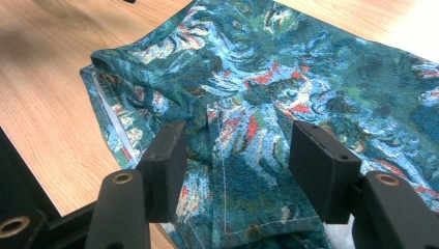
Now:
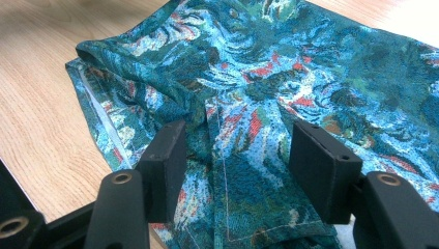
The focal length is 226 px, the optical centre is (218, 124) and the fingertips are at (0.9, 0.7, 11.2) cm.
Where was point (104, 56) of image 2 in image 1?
[116, 64]
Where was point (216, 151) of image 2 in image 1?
[216, 152]
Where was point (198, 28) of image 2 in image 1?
[203, 38]
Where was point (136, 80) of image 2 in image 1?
[144, 86]
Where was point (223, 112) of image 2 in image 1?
[223, 116]
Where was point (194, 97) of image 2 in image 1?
[197, 102]
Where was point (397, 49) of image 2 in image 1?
[390, 60]
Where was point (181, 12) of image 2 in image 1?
[188, 24]
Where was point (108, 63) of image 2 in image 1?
[119, 70]
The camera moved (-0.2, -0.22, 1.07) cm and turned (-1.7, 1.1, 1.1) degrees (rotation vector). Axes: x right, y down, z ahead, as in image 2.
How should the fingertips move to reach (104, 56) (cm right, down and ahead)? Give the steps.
Match in image 1: (116, 64)
Lens distortion: small
Without the rotation = (116, 64) rotated by (1.7, -1.1, -1.1) degrees = (109, 58)
Parallax in x = 109 - 104 = 5 px, too small to triangulate
Estimated depth ~ 14.5 cm
Right of the camera = (x - centre x) * depth / focal length = (104 - 218) * 14.5 / 226 = -7.3 cm
Down from the camera = (y - centre y) * depth / focal length = (56 - 124) * 14.5 / 226 = -4.4 cm
Offset = (right, down, depth) - fingertips = (-7.3, -4.4, 14.5) - (0.9, 0.7, 11.2) = (-8.2, -5.1, 3.3) cm
Between the fingers? no
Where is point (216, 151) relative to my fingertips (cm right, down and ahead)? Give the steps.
Match in image 1: (216, 152)
Lens distortion: small
Without the rotation = (216, 152) rotated by (1.7, -1.1, -1.1) degrees = (212, 145)
Parallax in y = 145 - 151 = -6 px, too small to triangulate
Estimated depth ~ 11.9 cm
Right of the camera = (x - centre x) * depth / focal length = (216 - 218) * 11.9 / 226 = -0.1 cm
Down from the camera = (y - centre y) * depth / focal length = (151 - 124) * 11.9 / 226 = 1.4 cm
Offset = (right, down, depth) - fingertips = (-0.1, 1.4, 11.9) - (0.9, 0.7, 11.2) = (-1.0, 0.7, 0.7) cm
Between the fingers? yes
